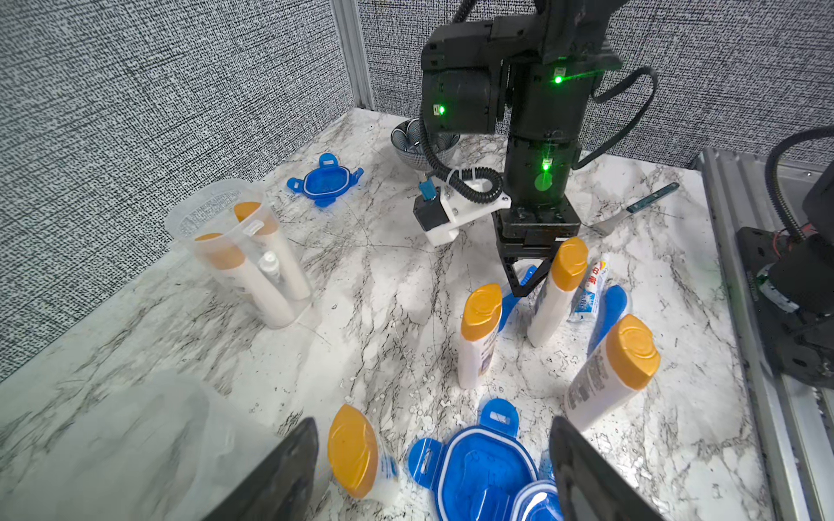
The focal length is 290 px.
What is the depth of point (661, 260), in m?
0.369
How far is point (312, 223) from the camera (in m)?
0.425
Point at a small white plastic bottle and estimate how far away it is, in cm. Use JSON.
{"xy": [569, 268], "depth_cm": 21.9}
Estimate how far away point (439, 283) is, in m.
0.357
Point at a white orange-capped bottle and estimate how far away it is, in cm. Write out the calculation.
Location: (366, 471)
Opposite edges: (335, 477), (383, 443)
Span in pixels = sqrt((383 - 335)**2 + (477 - 443)**2) = 59 px
True span ~ 3.1 cm
Distance from the camera = focal length * true span / span in pixels = 290 * 3.1 / 59 = 15.2 cm
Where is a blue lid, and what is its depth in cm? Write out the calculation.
Location: (476, 471)
Opposite edges: (435, 495), (522, 446)
Span in pixels = sqrt((522 - 435)**2 + (495 - 446)**2) = 100 px
True span ~ 7.9 cm
Distance from the camera = focal length * true span / span in pixels = 290 * 7.9 / 100 = 22.9 cm
